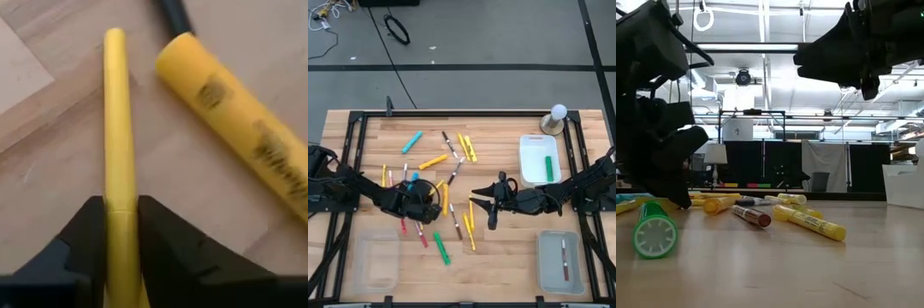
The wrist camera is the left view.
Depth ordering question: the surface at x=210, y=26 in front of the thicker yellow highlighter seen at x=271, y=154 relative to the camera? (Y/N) N
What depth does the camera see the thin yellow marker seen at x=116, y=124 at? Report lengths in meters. 0.115 meters
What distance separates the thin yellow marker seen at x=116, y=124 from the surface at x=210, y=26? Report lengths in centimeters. 6.9 centimeters
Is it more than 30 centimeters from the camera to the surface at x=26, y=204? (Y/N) N
